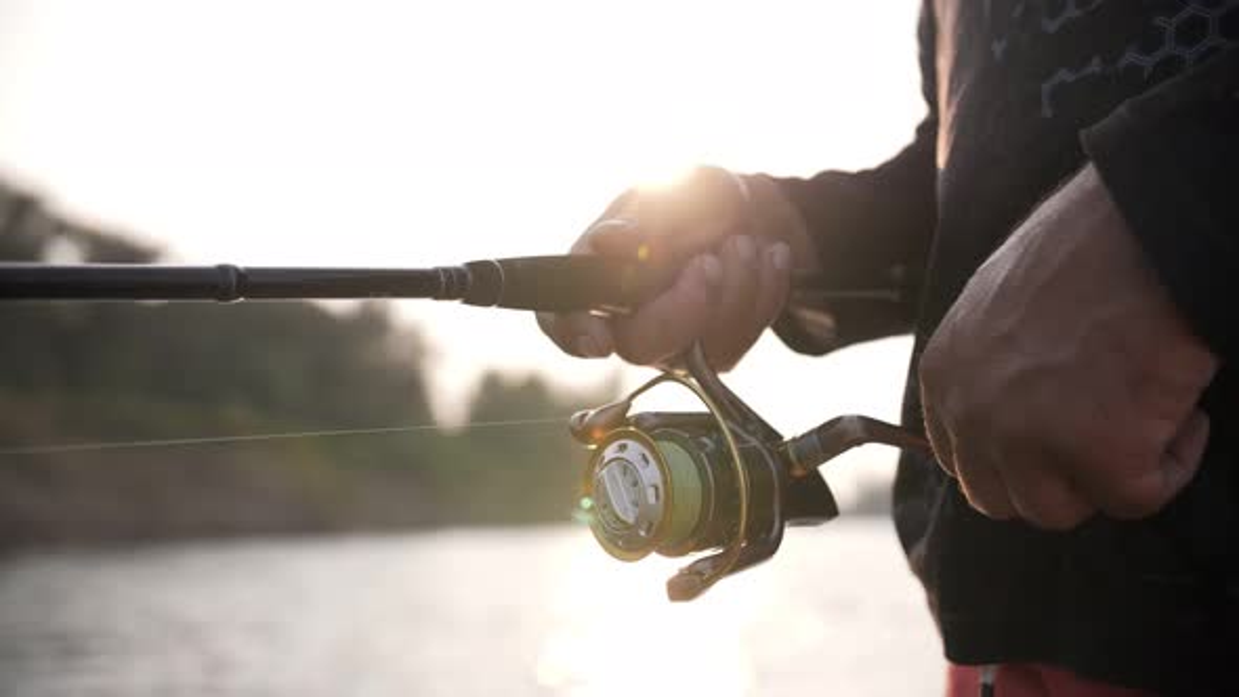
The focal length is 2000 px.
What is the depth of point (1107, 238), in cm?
53.4
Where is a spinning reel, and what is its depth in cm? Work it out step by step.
Position in the image: (708, 475)
Edge pixels: (586, 488), (927, 450)
Span in pixels = √((927 - 586)² + (488 - 450)²) = 343 px
True span ≈ 12.6 cm
Distance = focal length × true span / span in pixels = 2000 × 12.6 / 343 = 73.5 cm
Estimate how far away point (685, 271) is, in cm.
78.5
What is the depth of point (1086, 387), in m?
0.53
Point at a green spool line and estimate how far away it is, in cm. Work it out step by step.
Position in the image: (681, 492)
Edge pixels: (675, 441), (683, 542)
Span in pixels = √((683 - 675)² + (542 - 441)²) = 101 px
True span ≈ 3.7 cm
Distance = focal length × true span / span in pixels = 2000 × 3.7 / 101 = 73.3 cm
